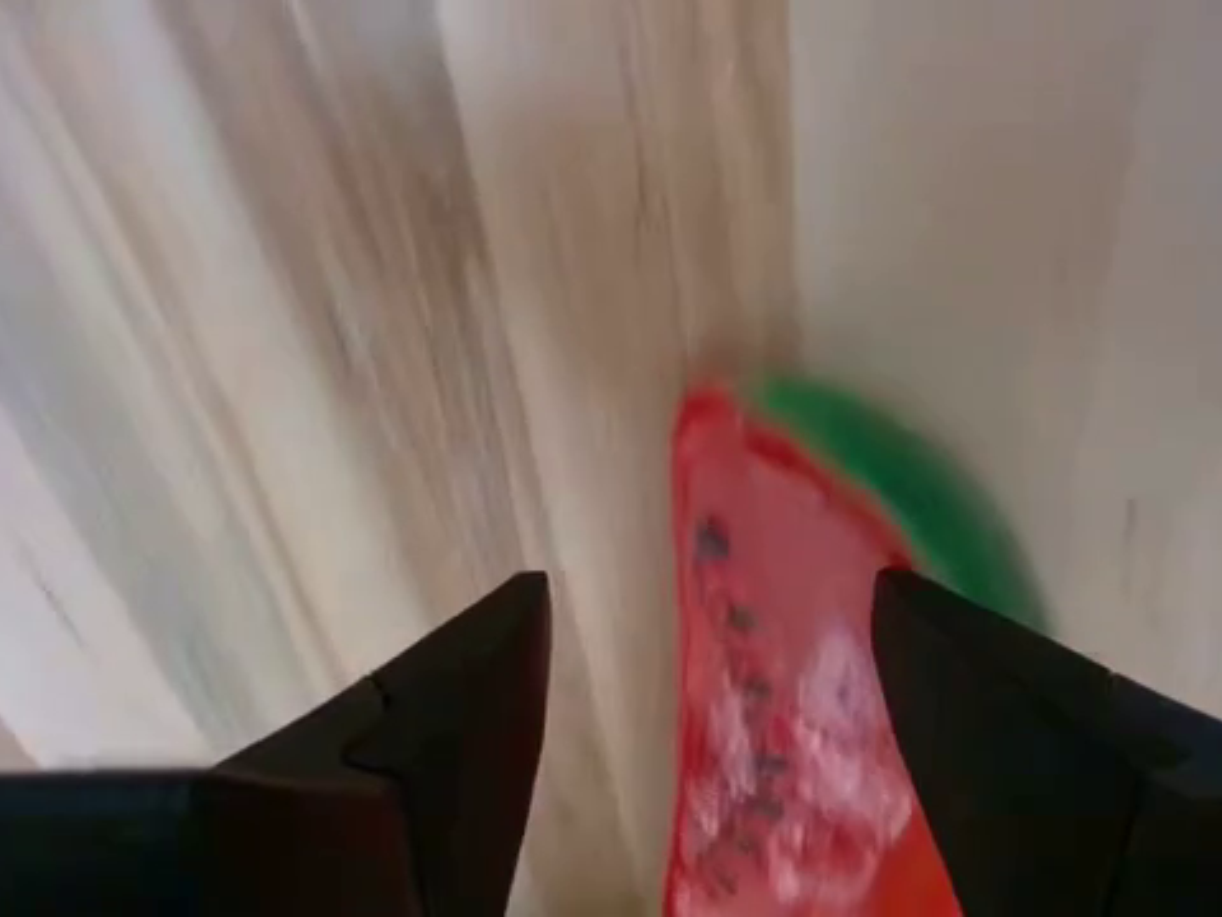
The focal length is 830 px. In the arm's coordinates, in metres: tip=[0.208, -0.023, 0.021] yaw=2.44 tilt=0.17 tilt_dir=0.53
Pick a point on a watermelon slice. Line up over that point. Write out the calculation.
Watermelon slice: at (815, 495)
Spot straight below the gripper: (706, 505)
Offset right in the image: about 0.017 m
Offset up in the image: about 0.004 m
Image right, in the arm's axes = (cos(yaw), sin(yaw)) = (cos(2.44), sin(2.44)) = (-0.764, 0.645)
Image up, in the arm's axes = (-sin(yaw), cos(yaw)) = (-0.645, -0.764)
Move = offset right * image right + offset up * image up = 0.017 * (-0.764, 0.645) + 0.004 * (-0.645, -0.764) = (-0.016, 0.008) m
Goal = tip + move = (0.208, -0.023) + (-0.016, 0.008) = (0.192, -0.015) m
Distance to move = sqrt((-0.016)^2 + 0.008^2) = 0.018 m
Lined up before the move (within 0.02 m)? 0.018 < 0.02, so yes
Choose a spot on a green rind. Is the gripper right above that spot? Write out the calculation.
Green rind: at (958, 536)
Spot straight below the gripper: (706, 505)
Offset right in the image: about 0.043 m
Offset up in the image: about -0.009 m
Image right, in the arm's axes = (cos(yaw), sin(yaw)) = (cos(2.44), sin(2.44)) = (-0.764, 0.645)
Image up, in the arm's axes = (-sin(yaw), cos(yaw)) = (-0.645, -0.764)
Move = offset right * image right + offset up * image up = 0.043 * (-0.764, 0.645) + (-0.009) * (-0.645, -0.764) = (-0.027, 0.035) m
Goal = tip + move = (0.208, -0.023) + (-0.027, 0.035) = (0.181, 0.012) m
Distance to move = sqrt((-0.027)^2 + 0.035^2) = 0.044 m
Lined up (within 0.02 m)? 0.044 >= 0.02, so no
